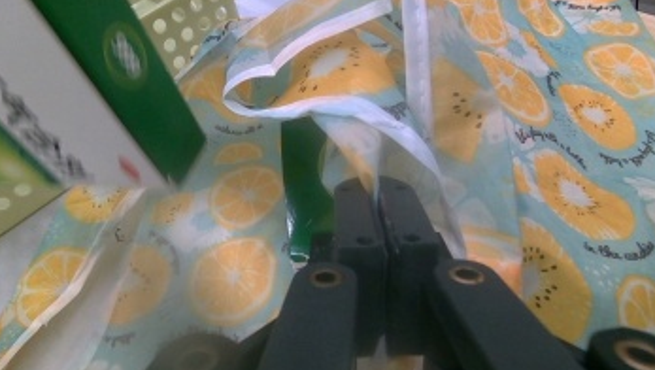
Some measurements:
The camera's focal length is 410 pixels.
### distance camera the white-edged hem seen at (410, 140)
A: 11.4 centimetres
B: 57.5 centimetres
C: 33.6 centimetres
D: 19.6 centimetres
A

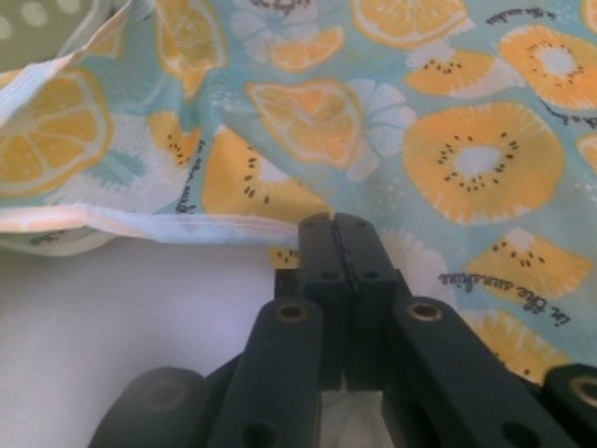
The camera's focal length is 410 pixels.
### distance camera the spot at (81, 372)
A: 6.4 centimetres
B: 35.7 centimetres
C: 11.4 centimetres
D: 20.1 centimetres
C

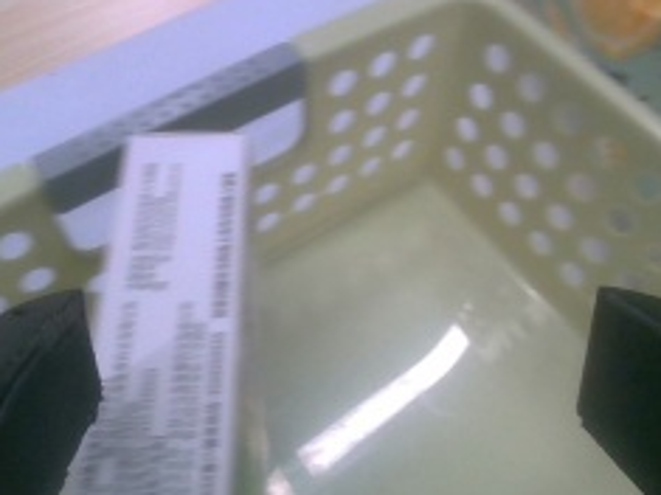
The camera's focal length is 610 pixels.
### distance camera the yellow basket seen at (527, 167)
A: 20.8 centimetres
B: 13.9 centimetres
A

